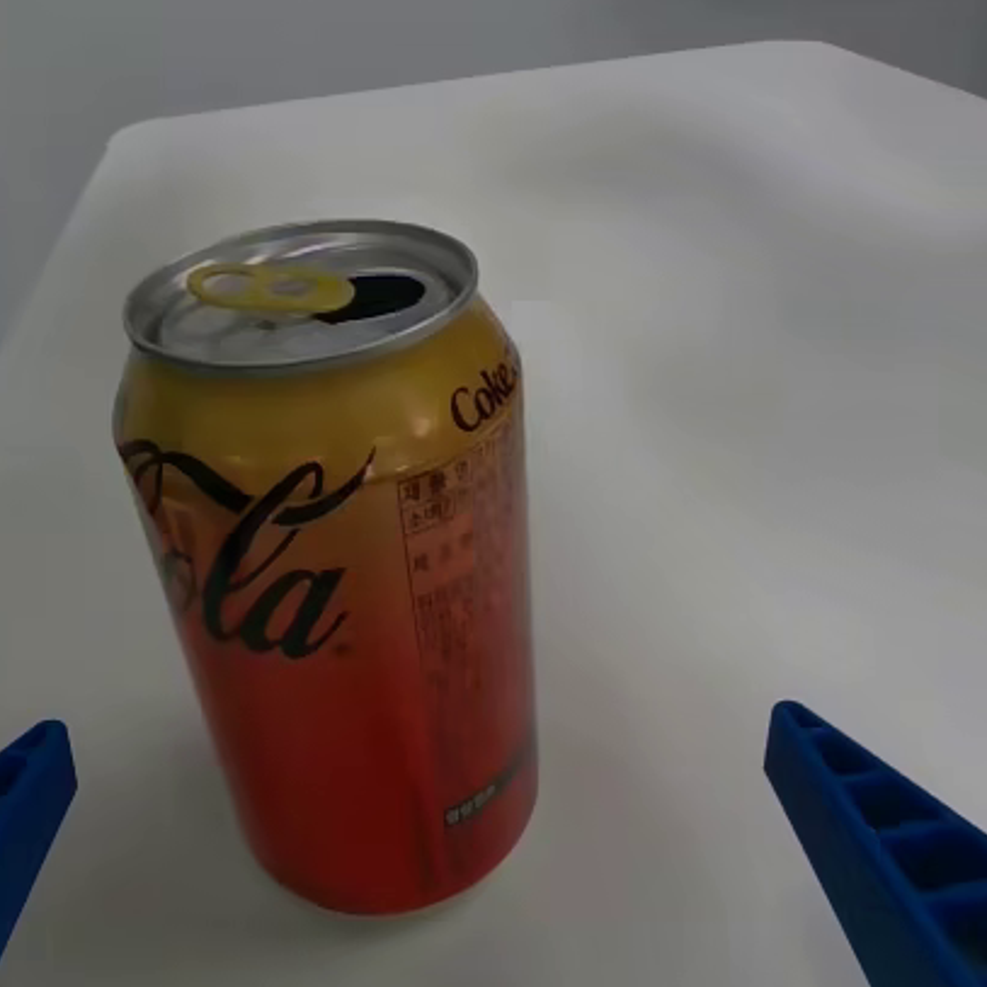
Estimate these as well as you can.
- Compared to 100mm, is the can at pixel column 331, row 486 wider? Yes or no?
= No
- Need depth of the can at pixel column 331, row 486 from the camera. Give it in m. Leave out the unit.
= 0.129
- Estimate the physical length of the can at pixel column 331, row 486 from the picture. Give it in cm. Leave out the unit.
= 12.9
